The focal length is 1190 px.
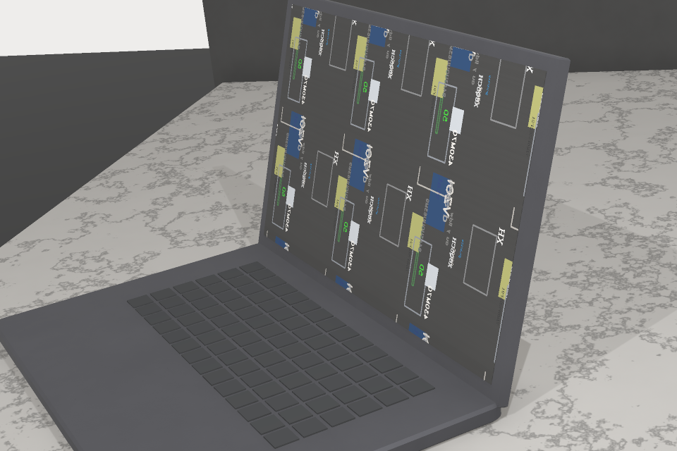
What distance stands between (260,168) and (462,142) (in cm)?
50.5

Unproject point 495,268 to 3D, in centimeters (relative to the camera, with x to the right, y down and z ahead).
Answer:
(9.4, 2.6, 71.4)

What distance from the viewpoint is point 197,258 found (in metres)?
1.01

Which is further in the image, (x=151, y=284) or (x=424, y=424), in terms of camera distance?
(x=151, y=284)

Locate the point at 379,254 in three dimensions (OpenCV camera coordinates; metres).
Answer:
(0.028, 0.020, 0.829)

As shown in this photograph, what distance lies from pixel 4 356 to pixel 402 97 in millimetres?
348

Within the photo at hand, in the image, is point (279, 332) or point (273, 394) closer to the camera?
point (273, 394)

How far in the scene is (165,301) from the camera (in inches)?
35.52

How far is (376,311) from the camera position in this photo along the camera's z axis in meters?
0.83

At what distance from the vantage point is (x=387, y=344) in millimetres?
800

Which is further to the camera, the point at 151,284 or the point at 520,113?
the point at 151,284

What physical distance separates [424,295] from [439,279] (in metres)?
0.02

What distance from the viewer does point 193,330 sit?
85.0 cm

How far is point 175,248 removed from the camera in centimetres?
103.7

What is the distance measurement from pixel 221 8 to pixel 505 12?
369mm

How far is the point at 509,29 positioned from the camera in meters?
1.45

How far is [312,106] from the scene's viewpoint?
2.997 ft
